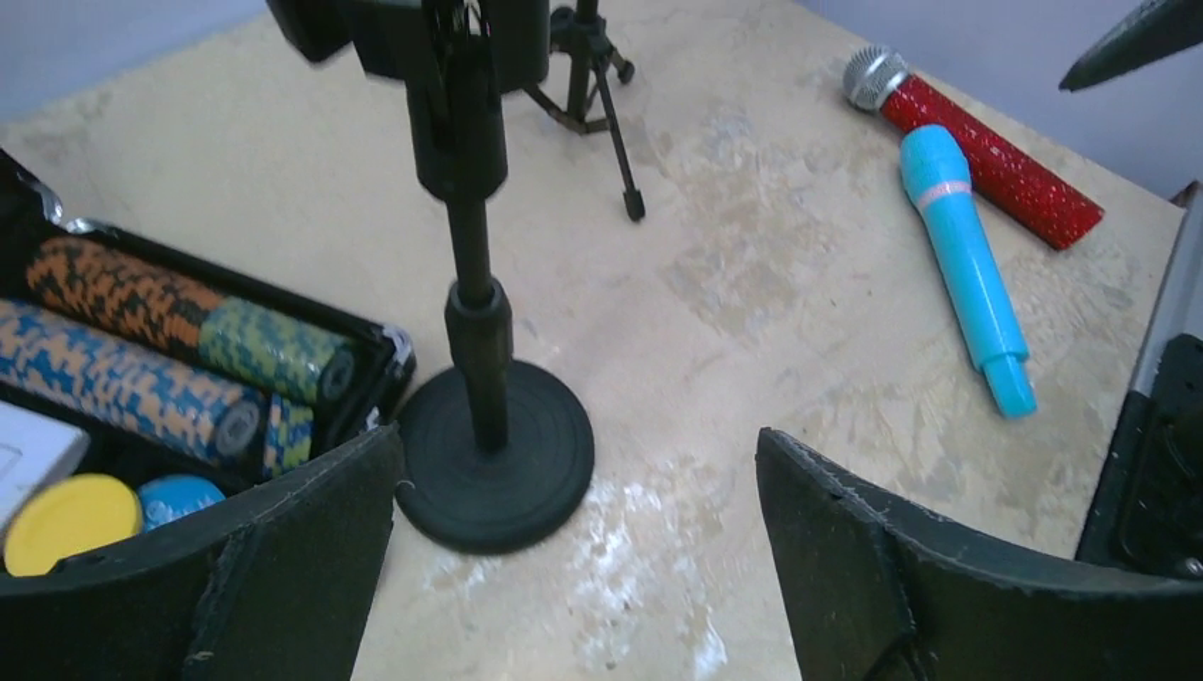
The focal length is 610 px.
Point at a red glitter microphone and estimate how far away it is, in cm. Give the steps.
Position in the image: (887, 91)
Opposite edges: (851, 61), (1082, 236)
Apparent size = sqrt((1082 - 851)^2 + (236 - 61)^2) = 290 px
Real size ≈ 22.6 cm
Distance from the camera = focal length * real size / apparent size = 610 * 22.6 / 290 = 47.5 cm
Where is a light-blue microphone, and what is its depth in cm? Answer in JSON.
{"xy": [934, 162], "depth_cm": 45.6}
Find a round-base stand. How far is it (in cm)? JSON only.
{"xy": [487, 502], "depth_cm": 30.5}
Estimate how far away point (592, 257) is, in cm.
41.4
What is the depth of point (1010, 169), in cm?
47.0
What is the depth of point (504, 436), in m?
0.305
